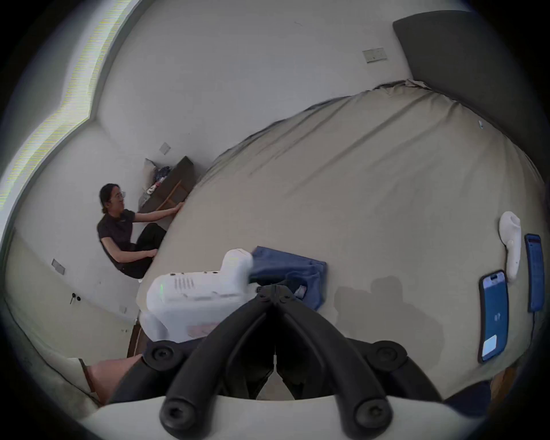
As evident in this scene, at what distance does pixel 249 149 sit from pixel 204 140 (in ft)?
2.276

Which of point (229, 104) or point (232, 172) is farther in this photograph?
point (229, 104)

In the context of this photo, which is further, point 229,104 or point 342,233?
point 229,104

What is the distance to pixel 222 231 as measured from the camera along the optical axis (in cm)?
57.5

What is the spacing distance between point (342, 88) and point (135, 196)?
2663 millimetres

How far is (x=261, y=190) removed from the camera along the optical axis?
0.603m

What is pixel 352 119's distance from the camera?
613 millimetres

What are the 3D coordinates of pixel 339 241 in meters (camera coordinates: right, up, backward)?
(0.134, -0.044, -0.320)

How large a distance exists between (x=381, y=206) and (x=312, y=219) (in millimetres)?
169

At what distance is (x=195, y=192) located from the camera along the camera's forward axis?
3.840 ft

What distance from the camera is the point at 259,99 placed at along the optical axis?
104.8cm

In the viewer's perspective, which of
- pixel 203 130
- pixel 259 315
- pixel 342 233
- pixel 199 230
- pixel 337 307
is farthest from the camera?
pixel 203 130

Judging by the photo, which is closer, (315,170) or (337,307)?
(337,307)

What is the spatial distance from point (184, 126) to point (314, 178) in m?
1.519

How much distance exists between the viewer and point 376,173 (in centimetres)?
36.5

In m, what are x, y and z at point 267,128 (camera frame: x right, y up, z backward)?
(-0.057, 0.757, -1.209)

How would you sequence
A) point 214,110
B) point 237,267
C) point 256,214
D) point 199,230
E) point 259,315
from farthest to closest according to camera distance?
point 214,110
point 199,230
point 256,214
point 237,267
point 259,315

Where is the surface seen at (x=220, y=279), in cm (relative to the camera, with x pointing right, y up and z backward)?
(-6.2, -6.7, -17.3)

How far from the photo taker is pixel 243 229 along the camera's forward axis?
515 mm

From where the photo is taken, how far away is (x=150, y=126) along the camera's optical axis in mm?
1259

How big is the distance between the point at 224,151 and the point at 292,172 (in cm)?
120.8

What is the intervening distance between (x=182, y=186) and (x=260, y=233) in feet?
4.914

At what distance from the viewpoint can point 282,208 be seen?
476 mm
